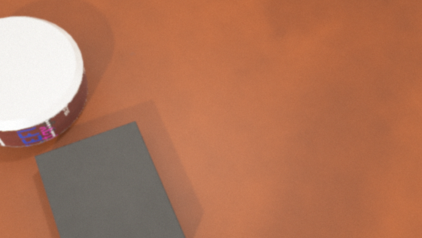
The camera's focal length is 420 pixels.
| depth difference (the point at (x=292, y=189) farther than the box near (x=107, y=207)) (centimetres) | 4.3 |
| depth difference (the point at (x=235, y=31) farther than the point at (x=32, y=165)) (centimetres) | 6.9 |
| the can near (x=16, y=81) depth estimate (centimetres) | 26.0 |
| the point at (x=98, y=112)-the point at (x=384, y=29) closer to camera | point at (x=98, y=112) |
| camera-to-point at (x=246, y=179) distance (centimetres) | 29.0 |
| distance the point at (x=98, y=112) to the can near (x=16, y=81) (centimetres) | 5.9 |
